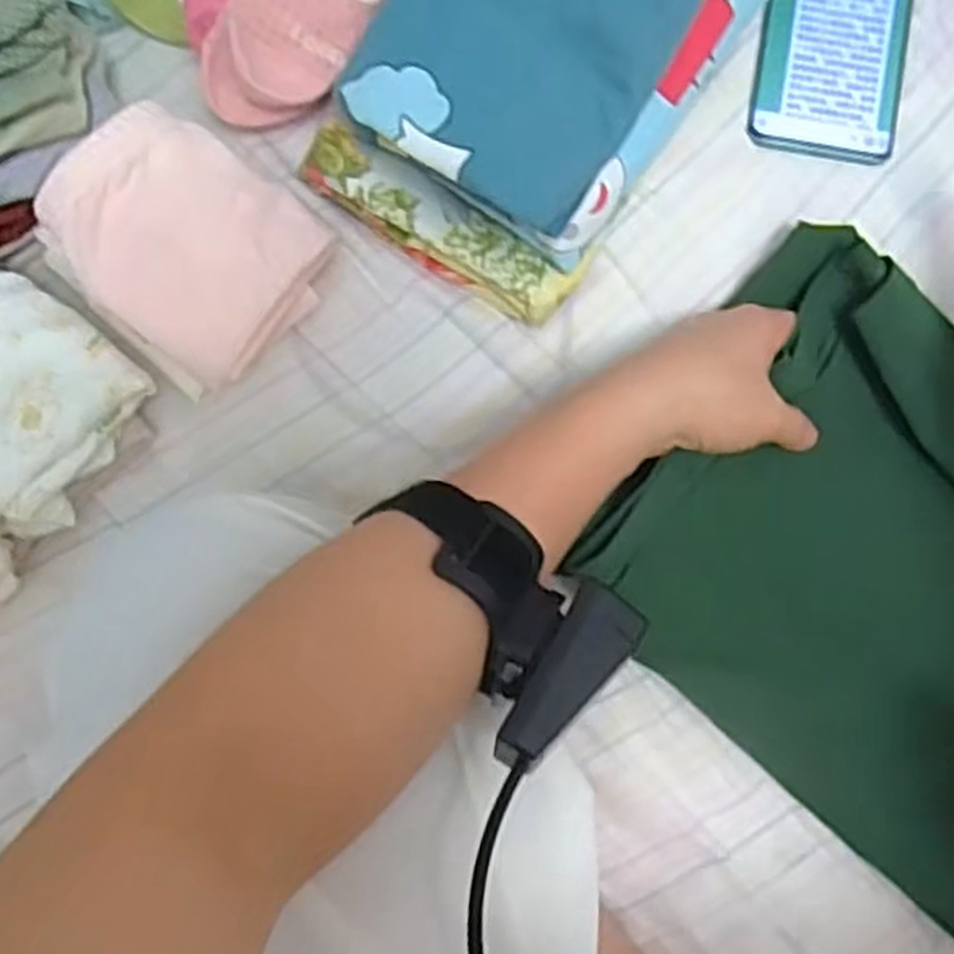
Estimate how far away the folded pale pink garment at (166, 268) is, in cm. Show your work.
Edge pixels: (73, 147), (279, 335)
True size: about 12.3 cm
Apparent size = sqrt((279 - 73)^2 + (335 - 147)^2) = 279 px
Focal length: about 940 px
Distance from the camera = focal length * true size / apparent size = 940 * 12.3 / 279 = 41.4 cm
